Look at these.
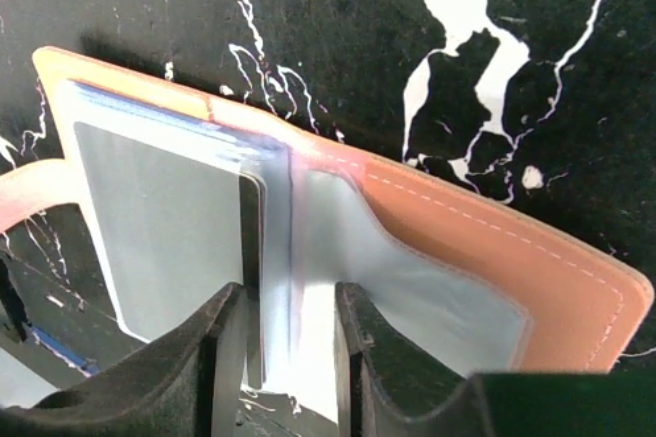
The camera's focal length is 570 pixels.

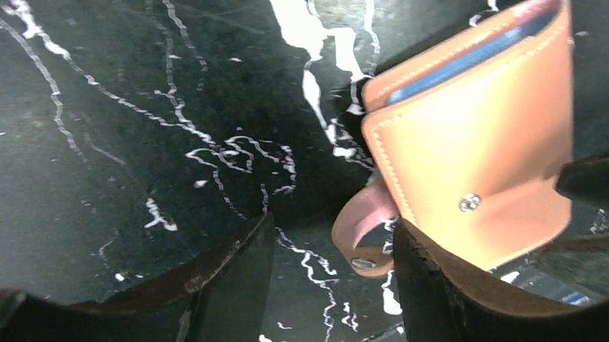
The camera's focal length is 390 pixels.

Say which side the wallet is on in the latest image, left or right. Right
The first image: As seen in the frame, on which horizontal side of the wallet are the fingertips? Right
